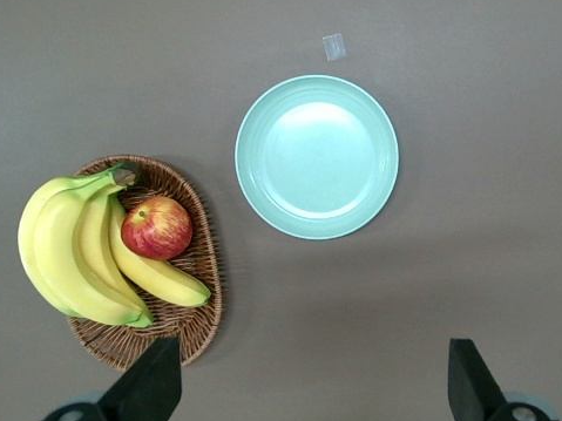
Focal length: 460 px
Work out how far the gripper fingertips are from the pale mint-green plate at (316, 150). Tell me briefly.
It's 41.2 cm.
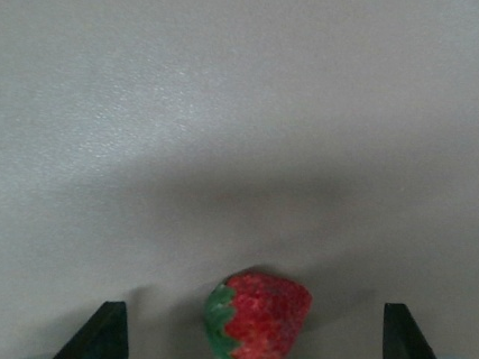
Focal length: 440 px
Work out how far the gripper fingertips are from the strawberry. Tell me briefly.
It's 1.7 cm.
